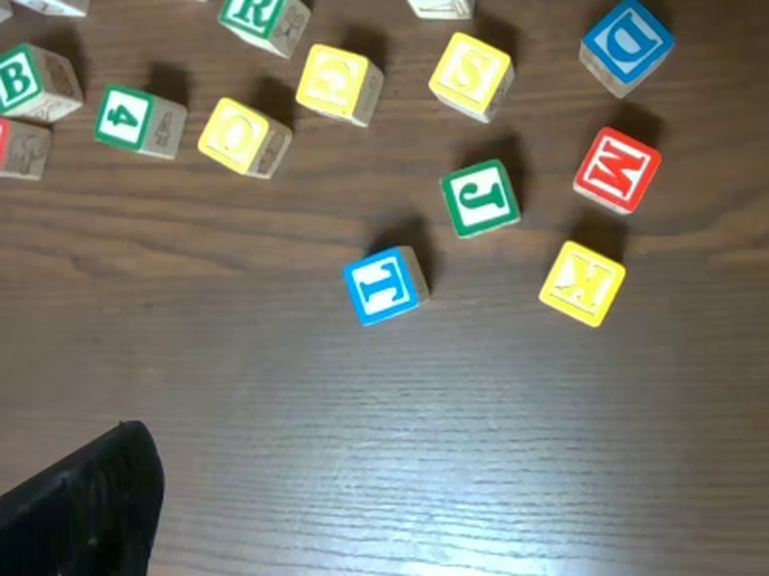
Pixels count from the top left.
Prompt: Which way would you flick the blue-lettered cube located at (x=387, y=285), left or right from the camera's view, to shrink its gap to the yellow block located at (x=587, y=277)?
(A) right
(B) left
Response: (A) right

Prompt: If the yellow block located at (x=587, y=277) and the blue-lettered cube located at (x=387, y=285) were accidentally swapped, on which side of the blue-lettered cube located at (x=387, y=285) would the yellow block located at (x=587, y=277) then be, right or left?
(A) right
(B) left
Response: (B) left

